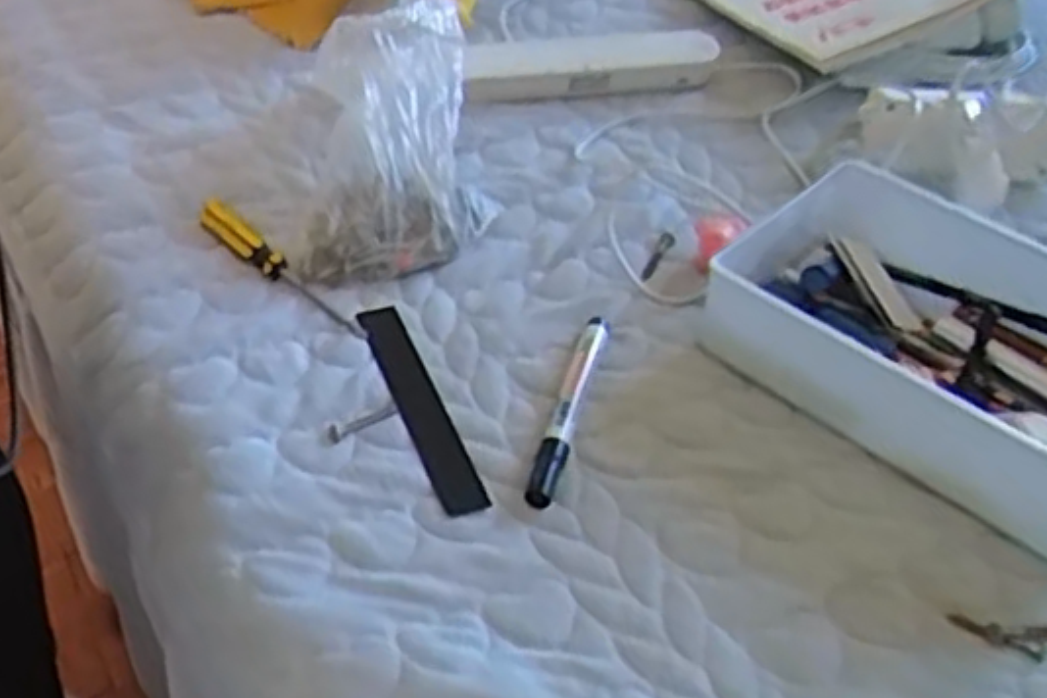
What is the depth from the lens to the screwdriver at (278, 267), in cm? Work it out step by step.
Edges: (204, 202), (362, 338)
Actual size across the view ≈ 12.3 cm
Apparent size = √((362 - 204)² + (338 - 202)²) = 208 px
Focal length ≈ 1130 px
Distance from the camera = focal length · actual size / apparent size = 1130 · 12.3 / 208 = 66.8 cm
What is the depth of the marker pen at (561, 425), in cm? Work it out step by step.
Edges: (601, 317), (533, 508)
Actual size across the view ≈ 10.6 cm
Apparent size = √((601 - 533)² + (508 - 317)²) = 203 px
Distance from the camera = focal length · actual size / apparent size = 1130 · 10.6 / 203 = 59.0 cm
